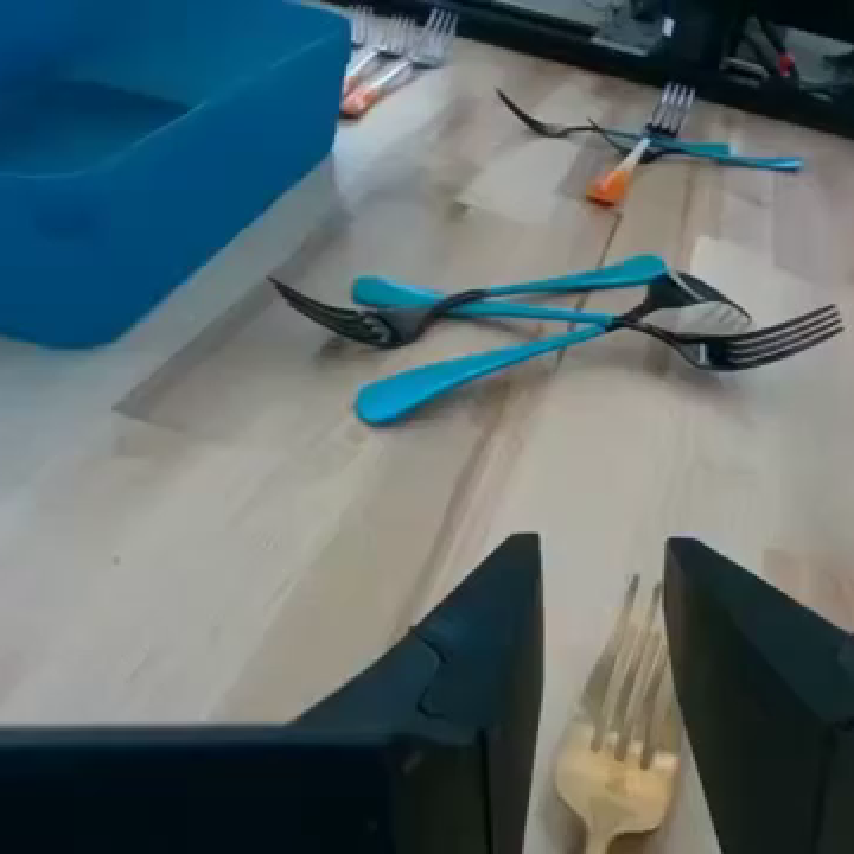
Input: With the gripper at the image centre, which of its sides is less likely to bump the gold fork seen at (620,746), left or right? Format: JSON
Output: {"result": "left"}
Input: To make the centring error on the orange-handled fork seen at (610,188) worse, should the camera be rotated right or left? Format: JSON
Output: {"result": "left"}
